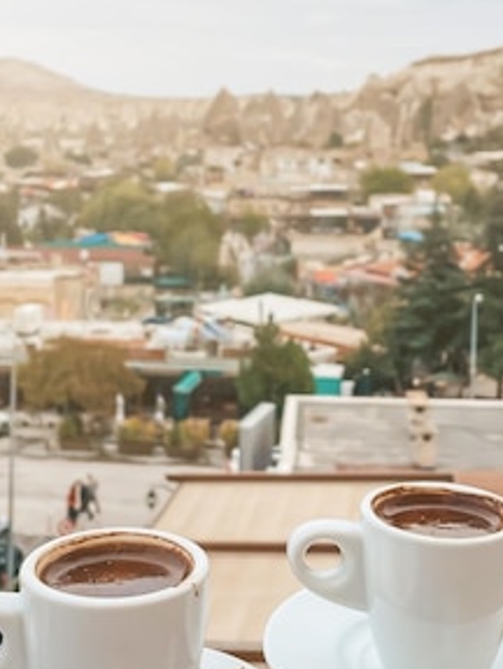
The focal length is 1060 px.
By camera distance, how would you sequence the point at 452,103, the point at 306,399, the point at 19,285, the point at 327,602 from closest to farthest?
the point at 327,602, the point at 306,399, the point at 19,285, the point at 452,103

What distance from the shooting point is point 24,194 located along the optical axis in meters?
9.62

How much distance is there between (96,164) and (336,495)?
8.21 m

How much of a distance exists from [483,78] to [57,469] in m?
6.27

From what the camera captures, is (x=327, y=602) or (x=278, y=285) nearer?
(x=327, y=602)

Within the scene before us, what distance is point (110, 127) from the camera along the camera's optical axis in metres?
10.6

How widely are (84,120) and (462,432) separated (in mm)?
5492

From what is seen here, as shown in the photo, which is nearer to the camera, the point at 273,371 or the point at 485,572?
the point at 485,572

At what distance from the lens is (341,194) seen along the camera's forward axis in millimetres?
10610

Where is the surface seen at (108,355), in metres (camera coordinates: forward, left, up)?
(8.77, 1.18, -0.16)

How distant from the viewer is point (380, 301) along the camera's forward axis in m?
10.3

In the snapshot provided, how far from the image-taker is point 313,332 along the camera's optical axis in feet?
32.1

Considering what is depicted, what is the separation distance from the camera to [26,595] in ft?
1.00

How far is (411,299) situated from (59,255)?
3.36 m

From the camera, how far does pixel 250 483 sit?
2.98 meters

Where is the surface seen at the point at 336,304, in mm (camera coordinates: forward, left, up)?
(10164, -818, 299)

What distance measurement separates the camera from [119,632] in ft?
0.96

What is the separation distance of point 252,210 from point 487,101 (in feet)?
9.69

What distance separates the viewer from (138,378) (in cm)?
884

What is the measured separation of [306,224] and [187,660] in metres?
10.3

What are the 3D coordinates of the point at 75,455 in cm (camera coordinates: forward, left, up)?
(872, 143, -98)

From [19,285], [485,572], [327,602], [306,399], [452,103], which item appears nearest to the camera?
[485,572]

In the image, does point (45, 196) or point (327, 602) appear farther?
point (45, 196)
